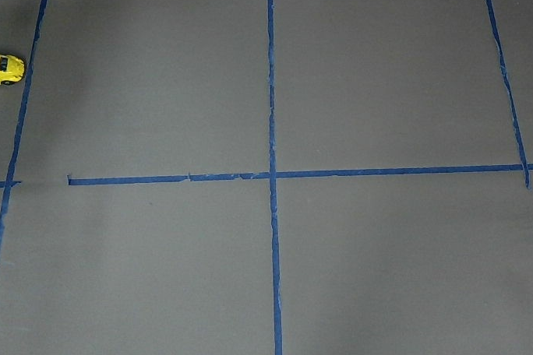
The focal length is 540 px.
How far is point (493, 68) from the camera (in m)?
0.93
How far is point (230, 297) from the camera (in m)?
0.76
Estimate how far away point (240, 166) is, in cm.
83.9
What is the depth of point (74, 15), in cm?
93.3
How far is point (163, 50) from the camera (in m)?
0.92
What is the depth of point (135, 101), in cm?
87.7
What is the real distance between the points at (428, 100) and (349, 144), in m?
0.16
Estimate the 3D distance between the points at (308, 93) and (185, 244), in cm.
30.8
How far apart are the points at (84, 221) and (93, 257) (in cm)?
5.6
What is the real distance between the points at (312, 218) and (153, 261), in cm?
24.0
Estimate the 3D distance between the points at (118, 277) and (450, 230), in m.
0.49
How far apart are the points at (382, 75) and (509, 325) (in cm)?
42.7
